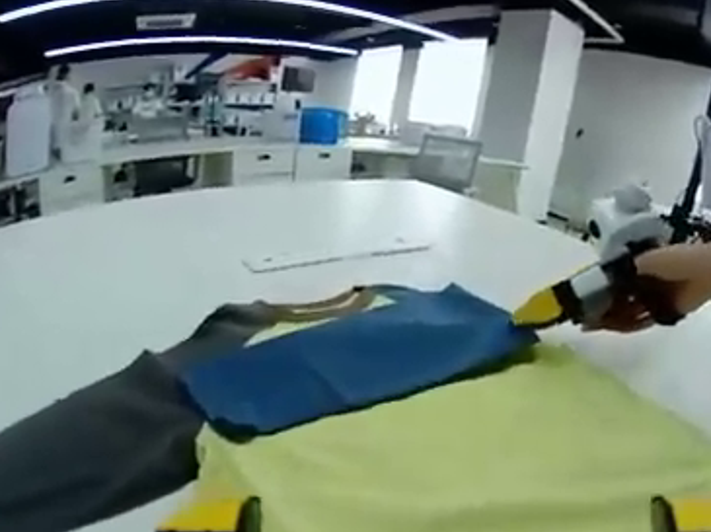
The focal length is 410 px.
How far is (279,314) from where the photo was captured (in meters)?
0.397

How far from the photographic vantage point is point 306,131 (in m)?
2.818

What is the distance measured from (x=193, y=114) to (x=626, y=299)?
238.66 inches

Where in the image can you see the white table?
(28, 310)

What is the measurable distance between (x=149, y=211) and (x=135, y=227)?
0.119m

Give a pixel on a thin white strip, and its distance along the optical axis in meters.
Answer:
[339,256], 0.594 meters

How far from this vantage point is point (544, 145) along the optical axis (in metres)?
4.198

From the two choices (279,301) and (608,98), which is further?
(608,98)

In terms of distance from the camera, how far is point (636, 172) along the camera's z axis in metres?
4.048

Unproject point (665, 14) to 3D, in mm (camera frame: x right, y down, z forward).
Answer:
(2918, -2870, 2795)

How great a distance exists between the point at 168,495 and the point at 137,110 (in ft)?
19.893

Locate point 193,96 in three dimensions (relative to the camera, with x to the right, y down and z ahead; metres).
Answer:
(-2.498, -2.530, 5.420)

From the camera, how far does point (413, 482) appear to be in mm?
219

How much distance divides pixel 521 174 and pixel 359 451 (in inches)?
166.58

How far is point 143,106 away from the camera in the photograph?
496.8 centimetres

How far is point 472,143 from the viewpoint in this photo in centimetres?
279.2

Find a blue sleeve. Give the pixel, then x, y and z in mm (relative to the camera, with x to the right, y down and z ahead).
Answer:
(347,357), at (-7, 74, 333)

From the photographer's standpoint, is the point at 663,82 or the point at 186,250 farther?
the point at 663,82

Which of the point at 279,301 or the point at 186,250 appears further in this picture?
the point at 186,250

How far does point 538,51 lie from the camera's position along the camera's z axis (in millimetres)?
3804
